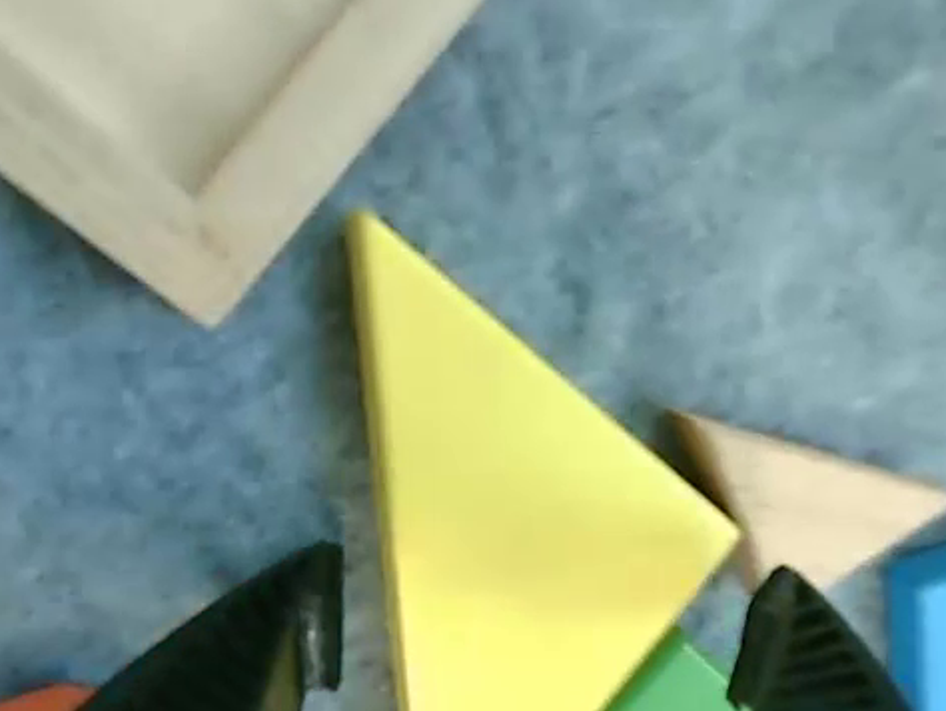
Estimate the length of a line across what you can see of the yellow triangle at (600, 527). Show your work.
Physical size ≈ 4.6 cm
Endpoints: (383, 551), (719, 515)
Size in pixels = √((719 - 383)² + (551 - 515)²) = 338 px
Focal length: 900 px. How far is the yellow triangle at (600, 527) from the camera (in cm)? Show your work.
Distance = focal length × physical size / size in pixels = 900 × 4.6 / 338 = 12.2 cm
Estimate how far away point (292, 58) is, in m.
0.097
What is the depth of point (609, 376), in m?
0.121
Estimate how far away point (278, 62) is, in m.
0.097
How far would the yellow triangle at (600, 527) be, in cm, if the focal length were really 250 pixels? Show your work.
Distance = focal length × physical size / size in pixels = 250 × 4.6 / 338 = 3.4 cm
